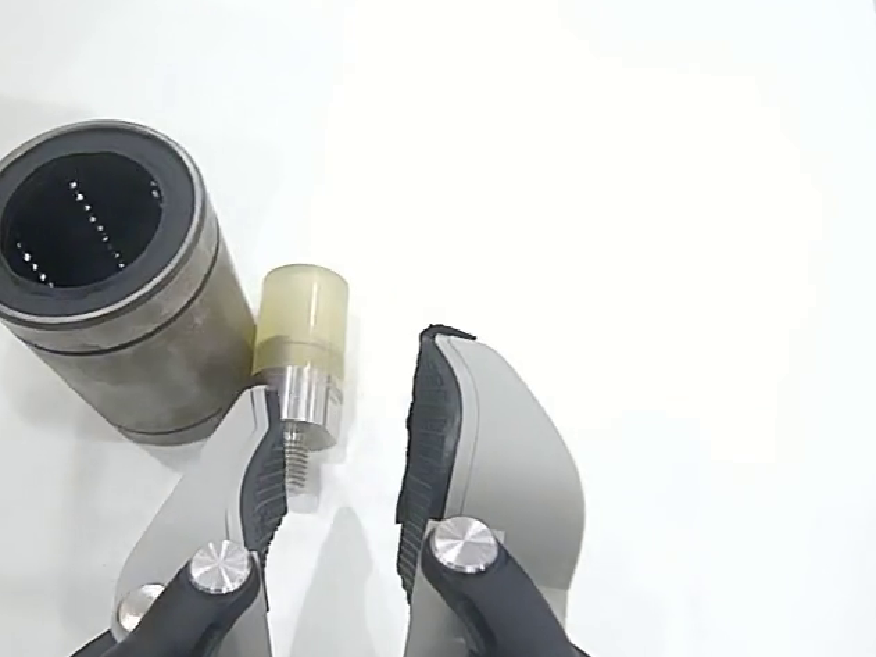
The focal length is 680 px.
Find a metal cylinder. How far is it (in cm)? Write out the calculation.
Pixel: (86, 236)
Endpoints: (46, 359), (205, 191)
Size in pixels = √((205 − 46)² + (359 − 191)²) = 231 px
True size ≈ 4.8 cm
Distance from the camera = focal length × true size ÷ size in pixels = 680 × 4.8 ÷ 231 = 14.1 cm
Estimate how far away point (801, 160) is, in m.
0.221
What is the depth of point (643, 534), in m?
0.175
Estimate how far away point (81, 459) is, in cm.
19.0
